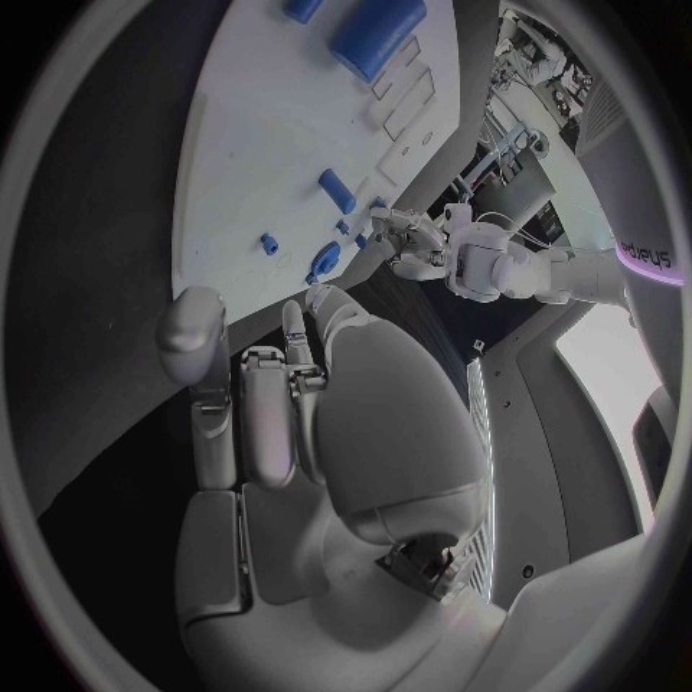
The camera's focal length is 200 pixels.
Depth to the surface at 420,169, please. 29.7 centimeters.
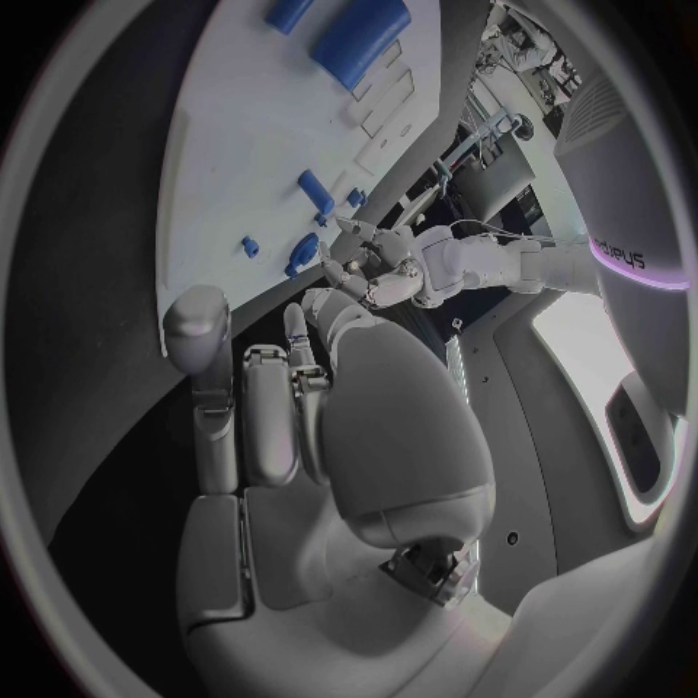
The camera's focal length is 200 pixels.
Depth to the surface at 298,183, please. 15.8 centimeters.
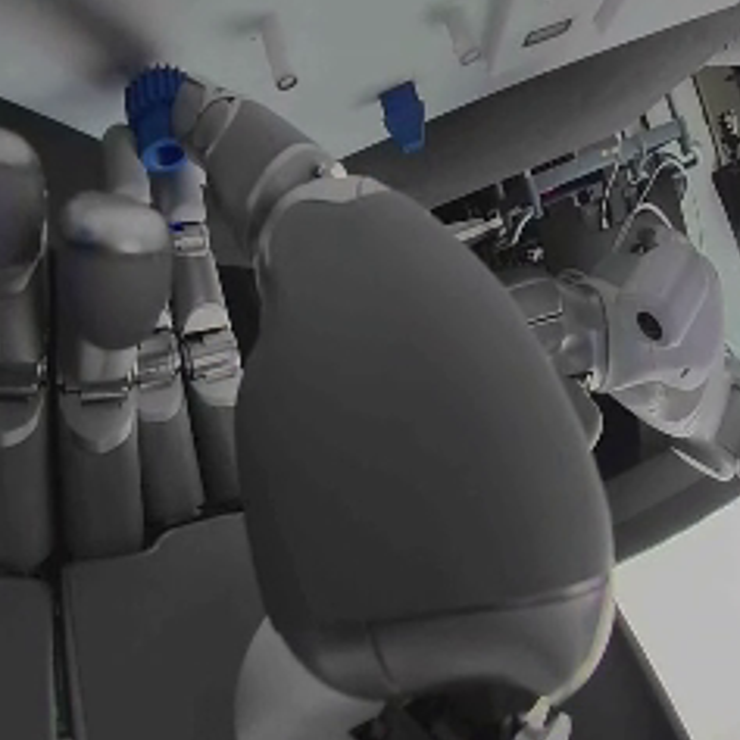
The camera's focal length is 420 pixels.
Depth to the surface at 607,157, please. 121.5 centimeters.
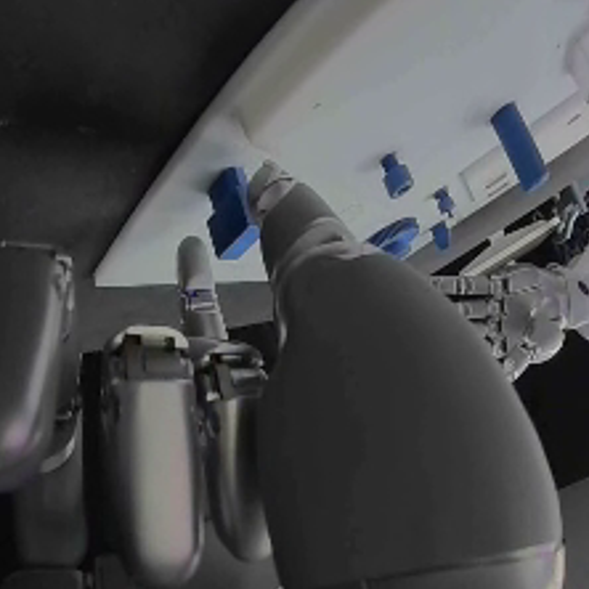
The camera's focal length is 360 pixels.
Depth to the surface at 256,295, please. 33.5 centimeters.
